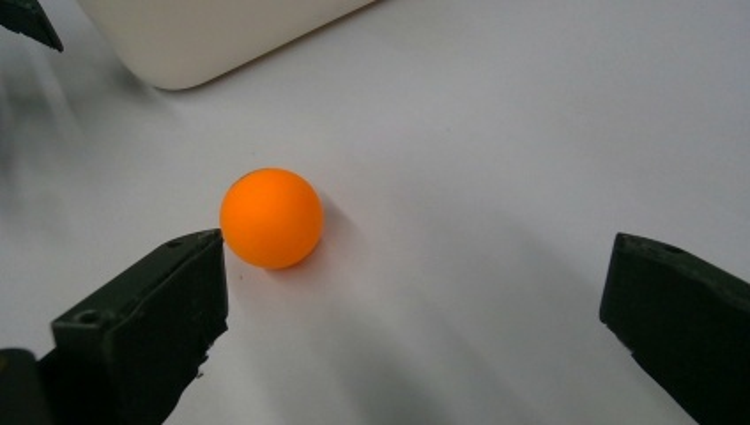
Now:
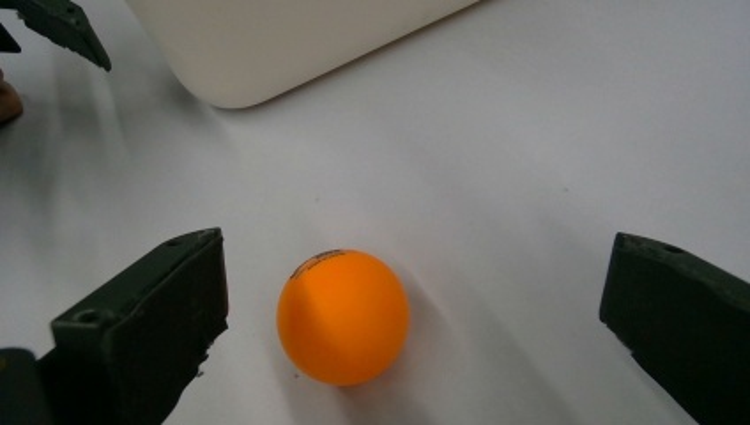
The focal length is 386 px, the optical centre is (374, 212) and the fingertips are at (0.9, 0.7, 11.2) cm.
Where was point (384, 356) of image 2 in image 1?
[304, 244]
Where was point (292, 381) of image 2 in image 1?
[239, 282]
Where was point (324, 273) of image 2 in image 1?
[254, 184]
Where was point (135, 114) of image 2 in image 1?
[84, 98]
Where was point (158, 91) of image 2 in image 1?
[104, 78]
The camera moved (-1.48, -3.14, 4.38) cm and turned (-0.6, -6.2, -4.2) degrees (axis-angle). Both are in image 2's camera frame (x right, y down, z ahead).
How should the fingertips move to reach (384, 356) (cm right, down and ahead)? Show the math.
Same point in image 1: (304, 244)
Lens distortion: small
Without the rotation = (304, 244) rotated by (0.6, 6.2, 4.2) degrees = (345, 236)
Disparity in y = 236 - 356 = -120 px
Pixels from centre = 236 - 212 = 24 px
Depth = (focal length × move down - pixels from centre × move ahead) / disparity = (386 × (-3.14) - 24 × 4.38) / (-120) = (-1212.04 - 105.12) / (-120) = -1317.16 / (-120) = 11.0 cm
Right of the camera = (x - centre x) × depth / focal length = (384 - 374) × 11.0 / 386 = 0.3 cm
Down from the camera = (y - centre y) × depth / focal length = (356 - 212) × 11.0 / 386 = 4.1 cm
Offset = (right, down, depth) - fingertips = (0.3, 4.1, 11.0) - (0.9, 0.7, 11.2) = (-0.6, 3.4, -0.2) cm
Would closing now pinch that exact spot? no
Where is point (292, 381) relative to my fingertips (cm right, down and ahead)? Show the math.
Same point in image 1: (239, 282)
Lens distortion: small
Without the rotation = (239, 282) rotated by (0.6, 6.2, 4.2) degrees = (280, 267)
Disparity in y = 267 - 381 = -114 px
Pixels from centre = 267 - 212 = 55 px
Depth = (focal length × move down - pixels from centre × move ahead) / disparity = (386 × (-3.14) - 55 × 4.38) / (-114) = (-1212.04 - 240.9) / (-114) = -1452.94 / (-114) = 12.7 cm
Right of the camera = (x - centre x) × depth / focal length = (292 - 374) × 12.7 / 386 = -2.7 cm
Down from the camera = (y - centre y) × depth / focal length = (381 - 212) × 12.7 / 386 = 5.6 cm
Offset = (right, down, depth) - fingertips = (-2.7, 5.6, 12.7) - (0.9, 0.7, 11.2) = (-3.6, 4.9, 1.5) cm
Would closing now pinch that exact spot? no
